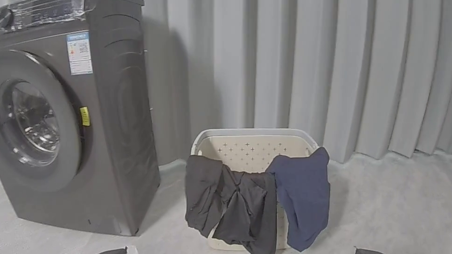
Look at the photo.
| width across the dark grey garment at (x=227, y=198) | 0.251 metres |
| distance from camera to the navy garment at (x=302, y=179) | 0.608 metres |
